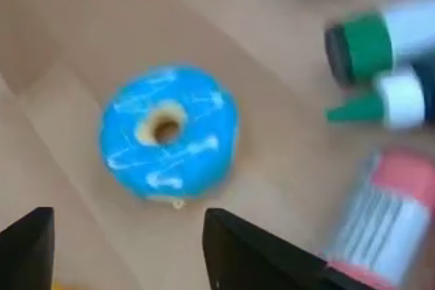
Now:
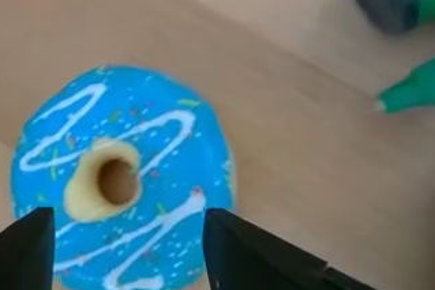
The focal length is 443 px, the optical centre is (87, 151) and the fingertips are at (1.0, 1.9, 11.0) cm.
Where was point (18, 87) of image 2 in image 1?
[115, 69]
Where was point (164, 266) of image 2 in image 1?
[186, 175]
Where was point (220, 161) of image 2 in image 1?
[232, 126]
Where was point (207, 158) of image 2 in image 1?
[224, 120]
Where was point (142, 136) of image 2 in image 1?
[192, 105]
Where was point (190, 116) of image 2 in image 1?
[221, 101]
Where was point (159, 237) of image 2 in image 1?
[187, 158]
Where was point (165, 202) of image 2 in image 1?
[196, 139]
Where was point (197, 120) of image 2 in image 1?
[225, 104]
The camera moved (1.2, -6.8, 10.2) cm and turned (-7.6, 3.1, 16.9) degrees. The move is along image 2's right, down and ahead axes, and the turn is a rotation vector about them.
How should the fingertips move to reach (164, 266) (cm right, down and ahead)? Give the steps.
In image 1: (186, 175)
Lens distortion: small
With the camera's turn undone = (186, 175) rotated by (7.6, -3.1, -16.9) degrees = (156, 91)
Parallax in y = 91 - 266 = -175 px
Pixels from centre = 91 - 151 = -60 px
Depth = (focal length × move down - pixels from centre × move ahead) / parallax = (443 × (-6.8) - (-60) × 10.2) / (-175) = (-3012.4 - (-612)) / (-175) = -2400.4 / (-175) = 13.7 cm
Right of the camera = (x - centre x) × depth / focal length = (164 - 87) × 13.7 / 443 = 2.4 cm
Down from the camera = (y - centre y) × depth / focal length = (266 - 151) × 13.7 / 443 = 3.6 cm
From the fingertips = (right, down, depth) - fingertips = (2.4, 3.6, 13.7) - (1.0, 1.9, 11.0) = (1.4, 1.7, 2.7) cm
Would the fingertips close on that exact spot? no
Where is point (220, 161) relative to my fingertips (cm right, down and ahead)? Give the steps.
In image 1: (232, 126)
Lens distortion: small
With the camera's turn undone = (232, 126) rotated by (7.6, -3.1, -16.9) degrees = (187, 30)
Parallax in y = 30 - 161 = -131 px
Pixels from centre = 30 - 151 = -121 px
Depth = (focal length × move down - pixels from centre × move ahead) / parallax = (443 × (-6.8) - (-121) × 10.2) / (-131) = (-3012.4 - (-1234.2)) / (-131) = -1778.2 / (-131) = 13.6 cm
Right of the camera = (x - centre x) × depth / focal length = (220 - 87) × 13.6 / 443 = 4.1 cm
Down from the camera = (y - centre y) × depth / focal length = (161 - 151) × 13.6 / 443 = 0.3 cm
From the fingertips = (right, down, depth) - fingertips = (4.1, 0.3, 13.6) - (1.0, 1.9, 11.0) = (3.1, -1.6, 2.6) cm
Would the fingertips close on that exact spot? no
